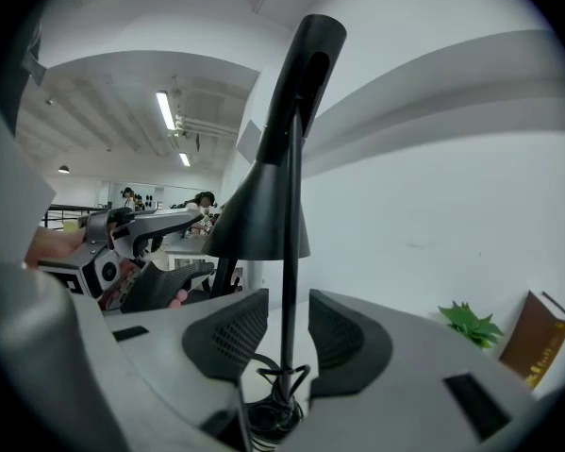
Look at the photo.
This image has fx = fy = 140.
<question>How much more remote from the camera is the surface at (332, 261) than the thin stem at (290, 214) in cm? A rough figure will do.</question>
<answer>44</answer>
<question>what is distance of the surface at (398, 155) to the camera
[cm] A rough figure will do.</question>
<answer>33</answer>
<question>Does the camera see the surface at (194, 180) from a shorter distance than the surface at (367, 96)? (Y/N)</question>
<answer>N</answer>
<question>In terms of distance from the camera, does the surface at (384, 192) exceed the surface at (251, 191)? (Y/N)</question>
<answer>Y</answer>
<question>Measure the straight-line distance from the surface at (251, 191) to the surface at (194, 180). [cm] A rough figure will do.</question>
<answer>561</answer>
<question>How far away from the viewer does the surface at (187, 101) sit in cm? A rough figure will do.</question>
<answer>177</answer>
